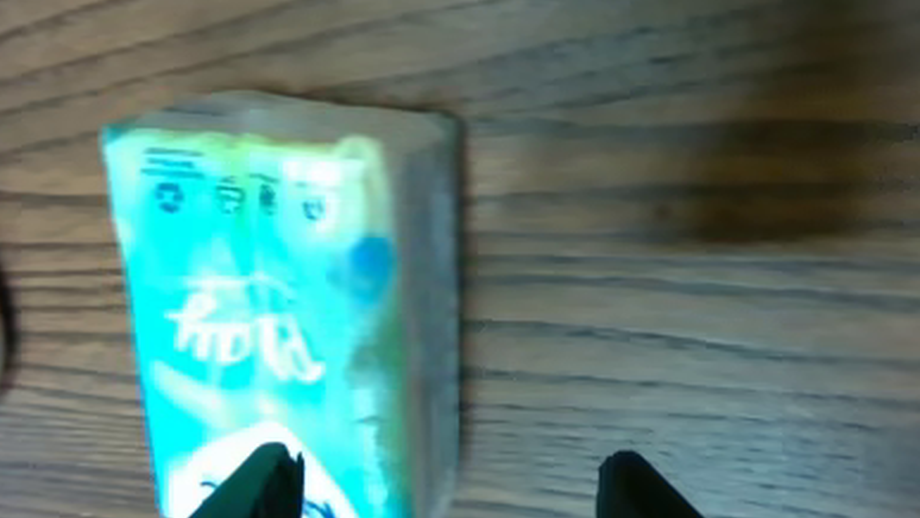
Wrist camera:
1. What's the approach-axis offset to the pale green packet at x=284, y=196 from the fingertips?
2.7 cm
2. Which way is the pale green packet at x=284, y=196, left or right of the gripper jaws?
left
